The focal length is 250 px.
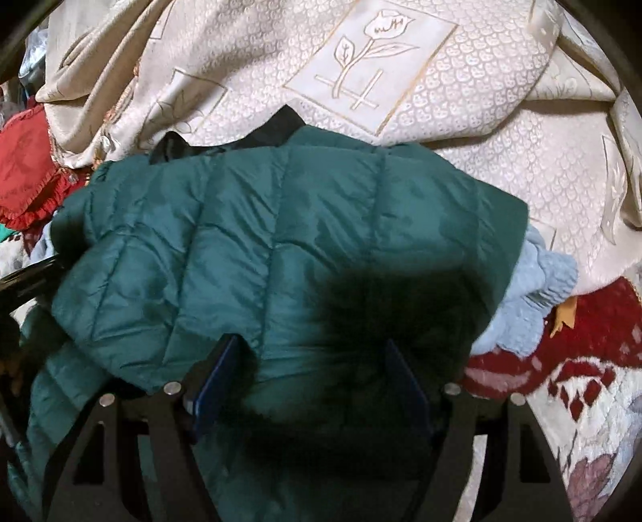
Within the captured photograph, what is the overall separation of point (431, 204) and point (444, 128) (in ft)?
0.392

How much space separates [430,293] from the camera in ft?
0.337

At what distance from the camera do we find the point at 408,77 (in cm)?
15.5

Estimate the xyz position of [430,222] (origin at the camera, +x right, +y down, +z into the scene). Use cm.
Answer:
(5.7, -2.5, 10.6)

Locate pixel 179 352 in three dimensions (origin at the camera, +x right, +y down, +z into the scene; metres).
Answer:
(-0.071, 0.042, 0.116)

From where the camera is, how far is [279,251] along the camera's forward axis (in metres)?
0.114

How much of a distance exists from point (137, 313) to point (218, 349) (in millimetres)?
70

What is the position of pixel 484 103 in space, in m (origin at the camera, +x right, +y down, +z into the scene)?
(0.151, -0.148, 0.133)

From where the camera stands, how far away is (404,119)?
170mm

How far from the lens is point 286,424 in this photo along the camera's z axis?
0.097 m

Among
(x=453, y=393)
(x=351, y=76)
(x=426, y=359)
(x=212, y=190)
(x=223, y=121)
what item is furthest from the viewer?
(x=223, y=121)

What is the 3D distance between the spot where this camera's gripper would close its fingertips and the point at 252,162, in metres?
0.107

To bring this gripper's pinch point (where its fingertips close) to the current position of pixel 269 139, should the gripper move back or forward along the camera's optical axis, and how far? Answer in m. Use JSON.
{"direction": "forward", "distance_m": 0.051}

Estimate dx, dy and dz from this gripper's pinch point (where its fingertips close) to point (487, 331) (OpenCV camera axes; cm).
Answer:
(12.9, 0.5, 1.5)

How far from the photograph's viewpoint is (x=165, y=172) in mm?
147

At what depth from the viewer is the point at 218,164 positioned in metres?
0.137

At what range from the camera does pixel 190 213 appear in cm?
12.9

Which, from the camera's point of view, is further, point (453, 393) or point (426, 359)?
point (426, 359)

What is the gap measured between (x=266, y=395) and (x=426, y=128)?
0.226 metres

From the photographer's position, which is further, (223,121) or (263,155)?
(223,121)

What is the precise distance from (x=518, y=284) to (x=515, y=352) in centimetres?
7.2

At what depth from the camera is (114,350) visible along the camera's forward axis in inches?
4.53

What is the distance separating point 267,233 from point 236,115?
194mm

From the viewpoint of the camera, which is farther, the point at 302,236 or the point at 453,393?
the point at 302,236

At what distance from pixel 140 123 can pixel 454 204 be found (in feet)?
1.107

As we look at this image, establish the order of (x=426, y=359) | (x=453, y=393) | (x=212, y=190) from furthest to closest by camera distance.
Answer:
(x=212, y=190)
(x=426, y=359)
(x=453, y=393)

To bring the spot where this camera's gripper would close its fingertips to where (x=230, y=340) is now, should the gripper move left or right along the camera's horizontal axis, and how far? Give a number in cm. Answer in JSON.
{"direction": "left", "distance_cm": 3.7}
